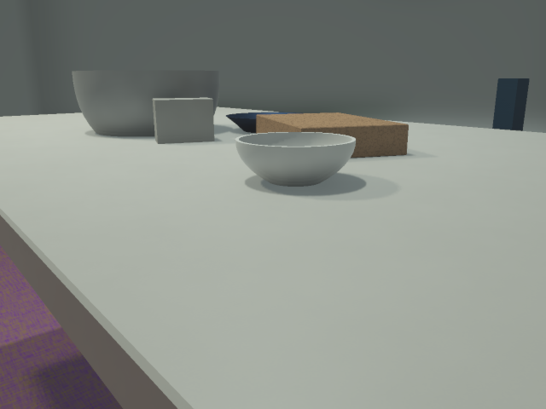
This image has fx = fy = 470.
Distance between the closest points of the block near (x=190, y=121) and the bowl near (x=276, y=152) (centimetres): 21.9 centimeters
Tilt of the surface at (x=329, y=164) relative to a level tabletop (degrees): 59°
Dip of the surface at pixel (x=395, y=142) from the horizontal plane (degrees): 90°
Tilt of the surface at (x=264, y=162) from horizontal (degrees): 63°
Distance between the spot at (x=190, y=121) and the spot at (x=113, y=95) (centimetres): 12.4 centimeters
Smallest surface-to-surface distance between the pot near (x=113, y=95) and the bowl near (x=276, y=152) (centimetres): 28.8 centimeters
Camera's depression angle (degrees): 15°
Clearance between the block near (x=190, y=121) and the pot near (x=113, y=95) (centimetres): 2.2 centimeters
